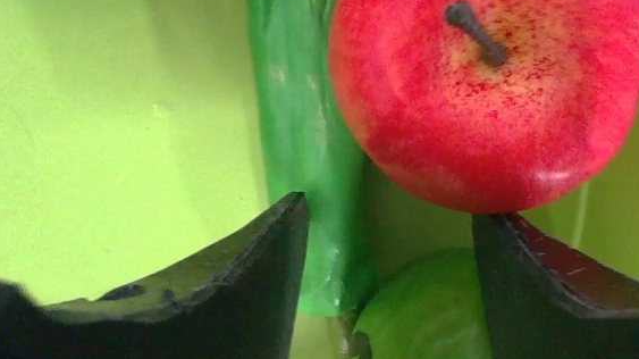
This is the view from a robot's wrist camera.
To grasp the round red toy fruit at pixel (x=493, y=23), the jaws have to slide right.
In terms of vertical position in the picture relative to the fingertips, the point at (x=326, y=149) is further up.
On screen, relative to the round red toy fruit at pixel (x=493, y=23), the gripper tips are lower.
